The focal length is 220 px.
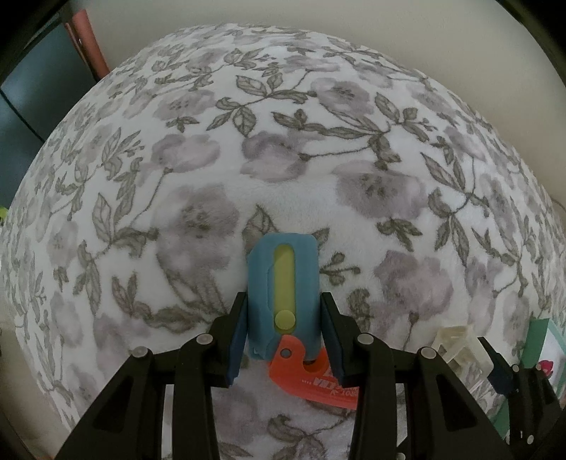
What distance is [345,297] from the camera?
12.3cm

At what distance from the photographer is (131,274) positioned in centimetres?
12.6

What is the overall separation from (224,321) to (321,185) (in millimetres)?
105

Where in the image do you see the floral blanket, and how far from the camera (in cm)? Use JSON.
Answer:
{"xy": [283, 149], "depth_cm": 15.4}

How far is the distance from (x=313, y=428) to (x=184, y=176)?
0.651ft

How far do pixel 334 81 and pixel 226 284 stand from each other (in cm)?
22.8

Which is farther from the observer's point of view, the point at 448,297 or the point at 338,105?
the point at 338,105

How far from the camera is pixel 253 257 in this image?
0.117 metres

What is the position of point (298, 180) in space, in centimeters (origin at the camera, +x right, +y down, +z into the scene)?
(1.1, -4.3, 14.5)

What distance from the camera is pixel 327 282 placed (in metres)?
0.126

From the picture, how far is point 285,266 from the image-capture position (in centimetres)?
11.4

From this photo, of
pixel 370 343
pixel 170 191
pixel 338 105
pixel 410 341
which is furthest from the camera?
pixel 338 105

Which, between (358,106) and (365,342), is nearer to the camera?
(365,342)

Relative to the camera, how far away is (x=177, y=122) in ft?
0.552

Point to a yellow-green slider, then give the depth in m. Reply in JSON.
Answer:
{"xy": [282, 297], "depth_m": 0.108}

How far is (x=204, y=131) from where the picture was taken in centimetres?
16.3

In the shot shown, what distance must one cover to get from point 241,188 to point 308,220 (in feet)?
0.167

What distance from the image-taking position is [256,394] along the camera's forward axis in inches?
4.18

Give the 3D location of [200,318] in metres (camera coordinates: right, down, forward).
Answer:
(-0.049, 0.046, 0.119)
